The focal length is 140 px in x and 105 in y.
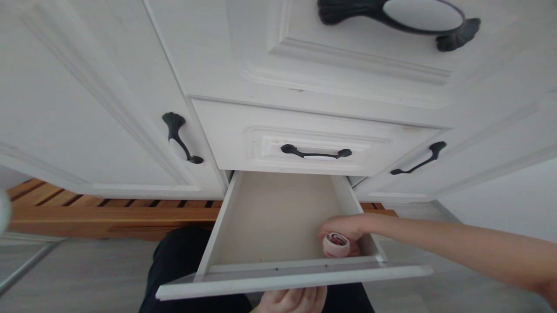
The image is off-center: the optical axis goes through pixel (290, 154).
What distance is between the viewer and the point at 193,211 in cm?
47.2

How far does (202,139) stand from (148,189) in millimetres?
317

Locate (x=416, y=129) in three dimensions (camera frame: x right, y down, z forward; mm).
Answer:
(210, -56, 225)

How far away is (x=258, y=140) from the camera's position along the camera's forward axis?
0.240 meters

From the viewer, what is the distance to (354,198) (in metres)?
0.402

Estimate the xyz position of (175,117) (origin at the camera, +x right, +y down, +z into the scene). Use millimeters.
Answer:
(-155, -67, 183)

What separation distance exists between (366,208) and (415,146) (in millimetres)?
495

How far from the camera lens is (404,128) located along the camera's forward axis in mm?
222

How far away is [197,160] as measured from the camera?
0.872ft

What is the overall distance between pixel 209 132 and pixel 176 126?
0.134ft

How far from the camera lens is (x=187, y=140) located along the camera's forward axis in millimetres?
228

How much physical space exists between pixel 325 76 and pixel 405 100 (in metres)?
0.116

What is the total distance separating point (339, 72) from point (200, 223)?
0.613 meters

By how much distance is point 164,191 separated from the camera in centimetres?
38.9

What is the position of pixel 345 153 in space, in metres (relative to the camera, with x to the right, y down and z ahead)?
(0.108, -0.002, 0.261)

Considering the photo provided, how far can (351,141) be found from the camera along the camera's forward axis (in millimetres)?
251

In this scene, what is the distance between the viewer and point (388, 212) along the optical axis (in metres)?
0.569
